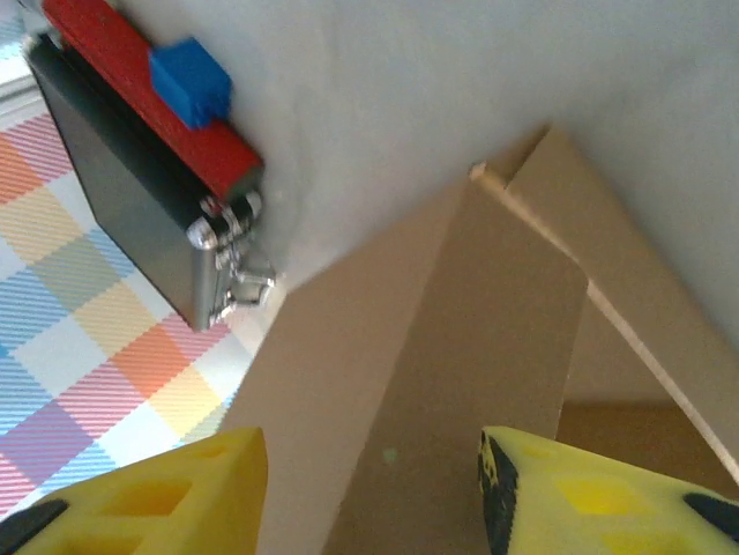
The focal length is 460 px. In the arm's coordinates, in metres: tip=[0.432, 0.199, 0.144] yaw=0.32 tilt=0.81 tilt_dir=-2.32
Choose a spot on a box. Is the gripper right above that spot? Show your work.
Box: at (462, 347)
Spot straight below the gripper: (426, 390)
Gap right in the image ≈ -0.001 m
Gap up in the image ≈ -0.002 m
Image right, in the arm's axes = (cos(yaw), sin(yaw)) = (cos(0.32), sin(0.32)) = (0.949, 0.315)
Image up, in the arm's axes = (-sin(yaw), cos(yaw)) = (-0.315, 0.949)
Move = gap right × image right + gap up × image up = -0.001 × (0.949, 0.315) + (-0.002) × (-0.315, 0.949) = (0.000, -0.002) m
Target = tip + move = (0.432, 0.199) + (0.000, -0.002) = (0.432, 0.197) m
Distance to move = √(0.000² + (-0.002)²) = 0.002 m
Lined up (within 0.02 m)? 0.002 < 0.02, so yes
